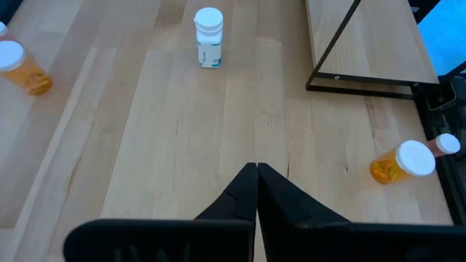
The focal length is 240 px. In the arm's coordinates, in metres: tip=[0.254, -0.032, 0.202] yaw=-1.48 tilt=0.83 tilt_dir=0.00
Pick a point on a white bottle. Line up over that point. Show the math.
White bottle: pixel (209, 17)
Going straight down, the gripper lands at: (227, 226)
Error right in the image ≈ -0.035 m
Error up in the image ≈ 0.266 m
Image right, in the arm's axes = (cos(yaw), sin(yaw)) = (cos(-1.48), sin(-1.48)) = (0.091, -0.996)
Image up, in the arm's axes = (-sin(yaw), cos(yaw)) = (0.996, 0.091)
Move = error right × image right + error up × image up = -0.035 × (0.091, -0.996) + 0.266 × (0.996, 0.091) = (0.262, 0.059) m
New position = tip + move = (0.254, -0.032) + (0.262, 0.059) = (0.516, 0.027) m
Distance to move = √(0.262² + 0.059²) = 0.269 m
Lined up before the move (within 0.02 m)? 0.269 ≥ 0.02, so no
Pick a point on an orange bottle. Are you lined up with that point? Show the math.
Orange bottle: pixel (20, 68)
Going straight down, the gripper lands at: (227, 226)
Error right in the image ≈ -0.277 m
Error up in the image ≈ 0.184 m
Image right, in the arm's axes = (cos(yaw), sin(yaw)) = (cos(-1.48), sin(-1.48)) = (0.091, -0.996)
Image up, in the arm's axes = (-sin(yaw), cos(yaw)) = (0.996, 0.091)
Move = error right × image right + error up × image up = -0.277 × (0.091, -0.996) + 0.184 × (0.996, 0.091) = (0.158, 0.293) m
New position = tip + move = (0.254, -0.032) + (0.158, 0.293) = (0.412, 0.261) m
Distance to move = √(0.158² + 0.293²) = 0.333 m
Lined up (within 0.02 m)? 0.333 ≥ 0.02, so no
